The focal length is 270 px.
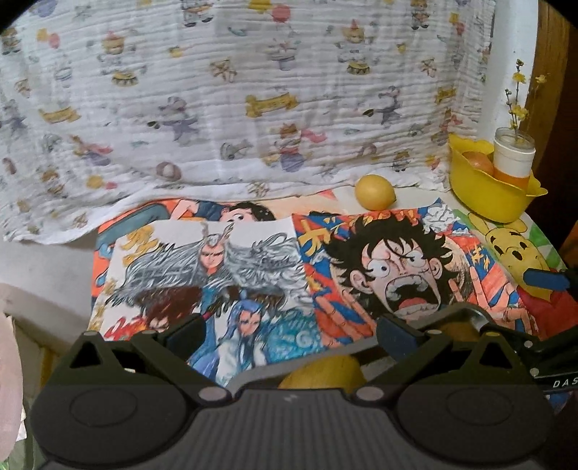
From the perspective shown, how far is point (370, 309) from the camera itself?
0.278 m

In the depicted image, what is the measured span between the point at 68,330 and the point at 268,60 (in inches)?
33.83

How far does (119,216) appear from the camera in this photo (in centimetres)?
33.9

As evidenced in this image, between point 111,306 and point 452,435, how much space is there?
31.6 centimetres

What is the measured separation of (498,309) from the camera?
252 mm

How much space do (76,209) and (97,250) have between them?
0.109m

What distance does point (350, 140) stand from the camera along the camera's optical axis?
1.270ft

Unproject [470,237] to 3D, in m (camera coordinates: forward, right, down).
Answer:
(0.326, 0.260, -0.019)

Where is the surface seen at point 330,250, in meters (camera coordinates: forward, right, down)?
(0.339, 0.048, 0.000)

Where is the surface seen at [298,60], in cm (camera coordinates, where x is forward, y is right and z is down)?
(28.4, 0.9, -24.6)

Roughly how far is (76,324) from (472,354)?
857 millimetres

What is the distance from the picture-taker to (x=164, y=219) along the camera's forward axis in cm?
34.5

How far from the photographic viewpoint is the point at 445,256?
0.333 m

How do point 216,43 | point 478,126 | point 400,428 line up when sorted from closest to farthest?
1. point 400,428
2. point 216,43
3. point 478,126

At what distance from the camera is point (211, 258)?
32.1cm

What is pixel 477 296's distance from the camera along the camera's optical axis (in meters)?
0.278

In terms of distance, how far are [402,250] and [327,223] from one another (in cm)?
11.2

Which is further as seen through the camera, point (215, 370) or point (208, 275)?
point (208, 275)

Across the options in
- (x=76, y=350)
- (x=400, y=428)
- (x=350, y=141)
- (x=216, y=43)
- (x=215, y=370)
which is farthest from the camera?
(x=350, y=141)

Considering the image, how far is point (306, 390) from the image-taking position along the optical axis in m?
0.061

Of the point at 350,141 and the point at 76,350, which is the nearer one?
the point at 76,350

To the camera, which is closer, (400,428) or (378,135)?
(400,428)

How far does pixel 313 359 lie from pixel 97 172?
0.395 m
